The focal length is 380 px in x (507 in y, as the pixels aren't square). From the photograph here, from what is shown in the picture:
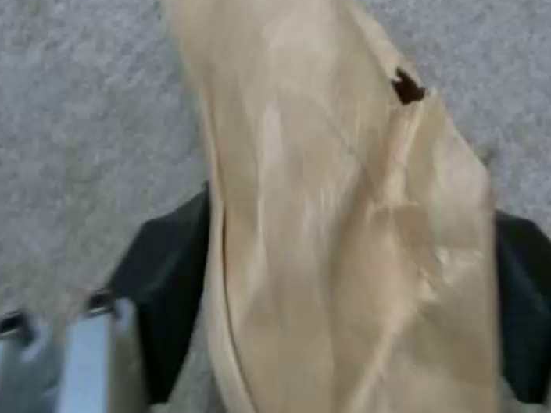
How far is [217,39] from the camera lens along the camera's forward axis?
0.133 meters

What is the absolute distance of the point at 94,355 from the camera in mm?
72

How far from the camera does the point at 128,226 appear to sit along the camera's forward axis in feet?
0.546

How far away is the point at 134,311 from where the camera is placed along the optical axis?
0.083 m

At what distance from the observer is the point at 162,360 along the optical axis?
0.089m

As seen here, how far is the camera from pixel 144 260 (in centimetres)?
9.6

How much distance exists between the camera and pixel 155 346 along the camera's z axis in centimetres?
8.7

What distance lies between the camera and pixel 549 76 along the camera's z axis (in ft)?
0.631
